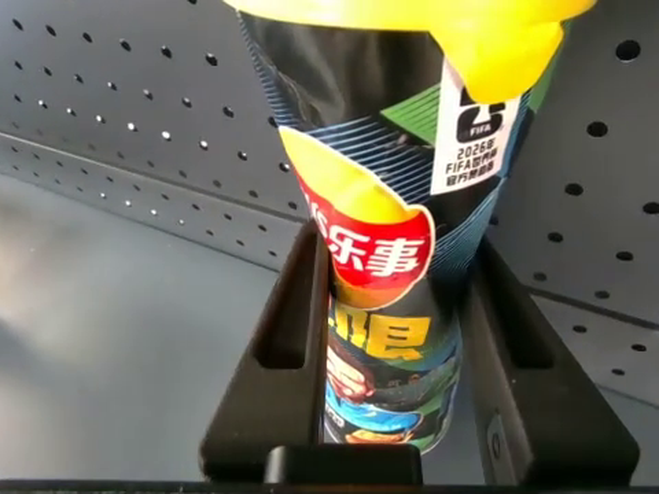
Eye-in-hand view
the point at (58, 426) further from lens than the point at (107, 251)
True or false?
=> false
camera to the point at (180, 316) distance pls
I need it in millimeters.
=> 310 millimeters, roughly.
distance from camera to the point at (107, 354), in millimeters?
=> 302 millimeters, roughly.
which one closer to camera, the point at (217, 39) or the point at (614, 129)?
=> The closer one is the point at (614, 129).
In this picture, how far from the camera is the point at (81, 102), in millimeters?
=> 262 millimeters, roughly.
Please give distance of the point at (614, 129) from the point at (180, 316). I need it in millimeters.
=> Approximately 272 millimeters.
